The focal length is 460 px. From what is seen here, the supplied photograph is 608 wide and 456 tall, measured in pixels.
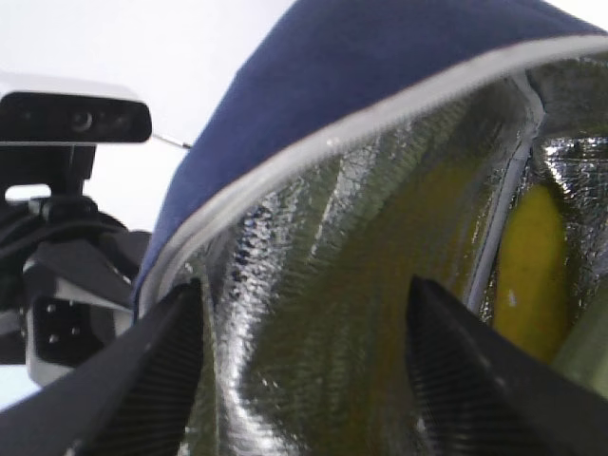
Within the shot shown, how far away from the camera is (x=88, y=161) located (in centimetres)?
24.6

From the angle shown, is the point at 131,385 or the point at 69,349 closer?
the point at 131,385

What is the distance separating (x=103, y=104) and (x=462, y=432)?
21.3cm

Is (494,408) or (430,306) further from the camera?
(430,306)

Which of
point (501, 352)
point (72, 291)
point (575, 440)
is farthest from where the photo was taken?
point (72, 291)

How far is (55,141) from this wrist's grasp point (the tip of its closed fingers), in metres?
0.162

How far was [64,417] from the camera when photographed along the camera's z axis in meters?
0.064

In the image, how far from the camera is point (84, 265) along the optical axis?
0.188 m

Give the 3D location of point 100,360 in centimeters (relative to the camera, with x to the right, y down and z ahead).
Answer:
(-3.5, 2.6, 8.1)

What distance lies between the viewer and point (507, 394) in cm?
7.1

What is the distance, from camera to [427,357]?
4.05 inches

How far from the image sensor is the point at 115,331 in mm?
185

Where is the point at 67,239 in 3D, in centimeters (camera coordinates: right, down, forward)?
(-10.3, 1.3, 20.4)

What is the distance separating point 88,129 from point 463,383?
0.208 meters

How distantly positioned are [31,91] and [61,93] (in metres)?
0.012

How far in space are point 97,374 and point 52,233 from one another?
14.6cm

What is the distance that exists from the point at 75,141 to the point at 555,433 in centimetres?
22.7

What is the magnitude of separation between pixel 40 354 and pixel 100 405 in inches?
5.52

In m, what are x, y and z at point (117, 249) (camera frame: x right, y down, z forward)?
(-0.083, 0.017, 0.206)

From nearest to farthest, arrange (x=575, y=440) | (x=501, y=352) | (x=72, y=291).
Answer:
1. (x=575, y=440)
2. (x=501, y=352)
3. (x=72, y=291)

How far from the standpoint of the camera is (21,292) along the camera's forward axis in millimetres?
193

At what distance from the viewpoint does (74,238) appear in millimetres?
206

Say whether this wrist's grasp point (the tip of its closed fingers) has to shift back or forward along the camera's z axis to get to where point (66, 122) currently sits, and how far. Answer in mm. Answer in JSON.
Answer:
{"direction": "forward", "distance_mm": 98}

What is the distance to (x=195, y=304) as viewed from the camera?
0.361 ft

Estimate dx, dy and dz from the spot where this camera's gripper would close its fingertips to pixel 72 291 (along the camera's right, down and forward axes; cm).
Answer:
(-8.7, 0.5, 5.6)

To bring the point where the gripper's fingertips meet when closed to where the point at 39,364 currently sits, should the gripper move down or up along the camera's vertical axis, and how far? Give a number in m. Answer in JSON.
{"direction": "down", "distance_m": 0.035}

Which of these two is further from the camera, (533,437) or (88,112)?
(88,112)
